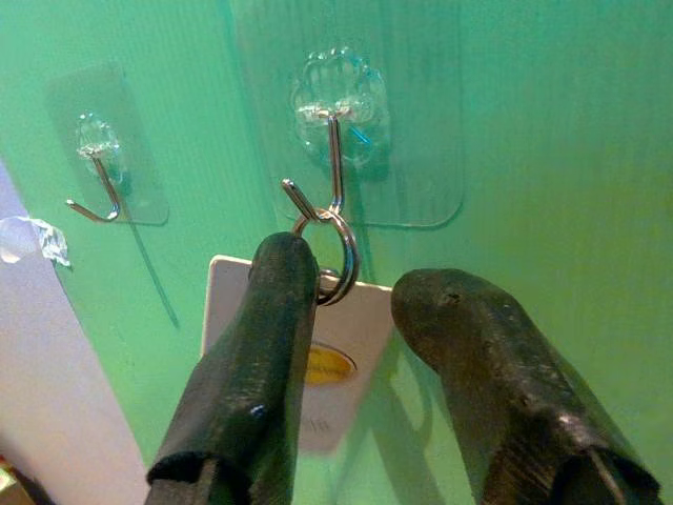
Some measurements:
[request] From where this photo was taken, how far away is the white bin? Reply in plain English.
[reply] I can't spot any white bin.
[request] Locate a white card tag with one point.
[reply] x=339, y=363
